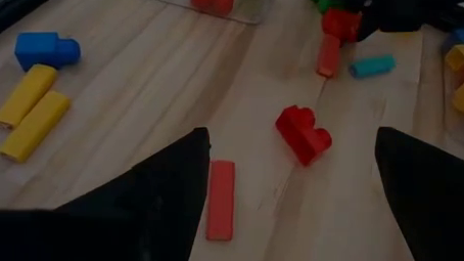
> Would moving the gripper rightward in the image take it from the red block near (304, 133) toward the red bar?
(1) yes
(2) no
(2) no
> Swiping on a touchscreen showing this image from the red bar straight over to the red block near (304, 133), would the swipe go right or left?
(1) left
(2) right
(2) right
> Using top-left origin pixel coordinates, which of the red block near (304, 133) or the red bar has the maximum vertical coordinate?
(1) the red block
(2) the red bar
(2) the red bar
